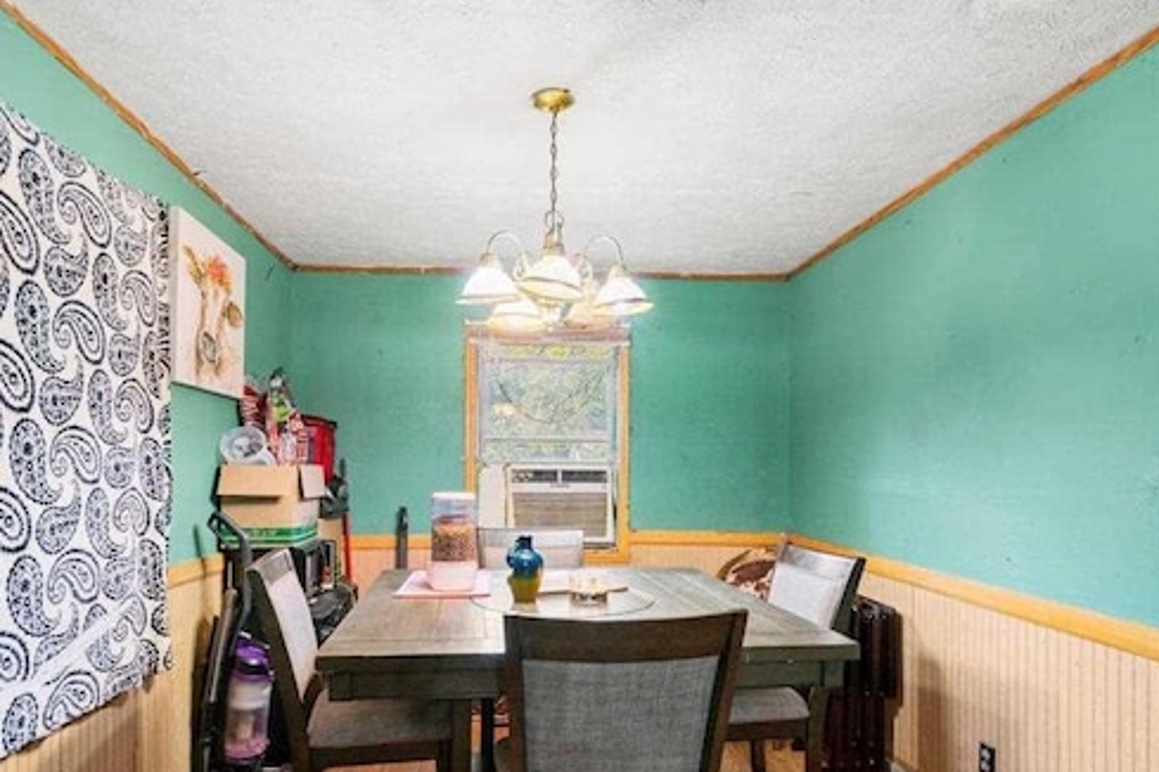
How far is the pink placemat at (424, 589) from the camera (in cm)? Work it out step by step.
Opposite edges: (398, 587), (491, 588)
Real size ≈ 32.1 cm
Apparent size = √((491 - 398)² + (588 - 587)²) = 93 px
Focal length ≈ 710 px
Depth = focal length · real size / apparent size = 710 · 32.1 / 93 = 245.1 cm
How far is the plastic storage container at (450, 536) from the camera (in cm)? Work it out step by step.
Opposite edges: (453, 491), (453, 593)
Real size ≈ 35.6 cm
Apparent size = 593 - 491 = 102 px
Depth = focal length · real size / apparent size = 710 · 35.6 / 102 = 247.8 cm
